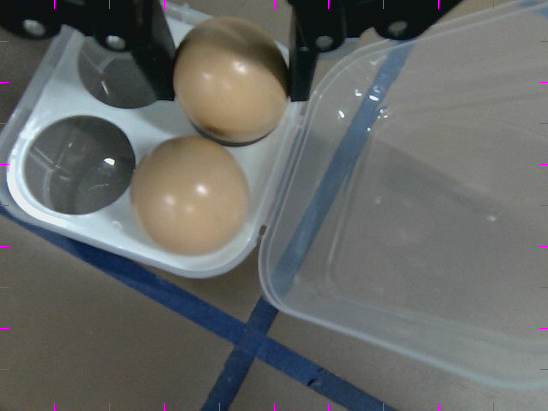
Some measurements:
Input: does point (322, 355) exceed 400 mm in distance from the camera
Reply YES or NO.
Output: NO
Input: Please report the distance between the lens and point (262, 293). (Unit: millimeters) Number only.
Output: 177
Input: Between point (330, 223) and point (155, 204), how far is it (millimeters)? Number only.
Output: 88
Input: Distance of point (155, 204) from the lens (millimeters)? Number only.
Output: 129
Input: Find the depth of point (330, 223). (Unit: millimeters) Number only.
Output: 186
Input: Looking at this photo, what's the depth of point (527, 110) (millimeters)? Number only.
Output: 199
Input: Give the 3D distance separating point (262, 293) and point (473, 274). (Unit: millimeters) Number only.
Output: 99
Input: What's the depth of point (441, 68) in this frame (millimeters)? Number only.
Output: 203
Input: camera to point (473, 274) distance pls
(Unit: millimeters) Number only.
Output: 185
